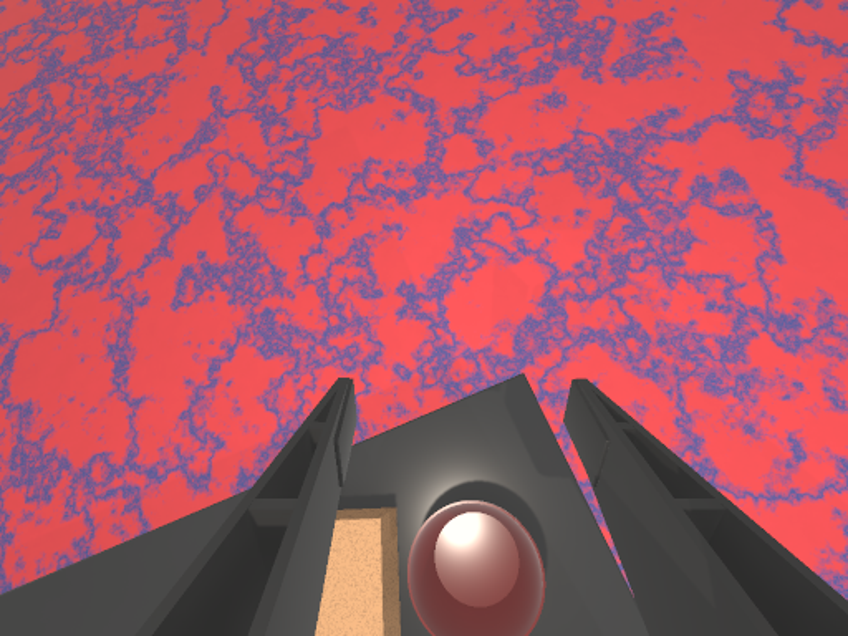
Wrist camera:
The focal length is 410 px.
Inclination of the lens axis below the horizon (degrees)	71
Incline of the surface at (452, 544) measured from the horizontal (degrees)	0
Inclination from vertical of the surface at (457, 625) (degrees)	17
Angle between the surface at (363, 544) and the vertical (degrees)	90
